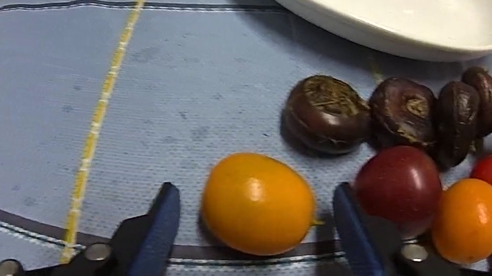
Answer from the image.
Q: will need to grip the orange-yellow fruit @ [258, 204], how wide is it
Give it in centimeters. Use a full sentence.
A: The estimated width of the orange-yellow fruit @ [258, 204] is 3.9 centimeters.
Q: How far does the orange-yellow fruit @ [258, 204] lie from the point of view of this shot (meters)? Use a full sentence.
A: From where the picture was taken, the orange-yellow fruit @ [258, 204] is about 0.100 meters away.
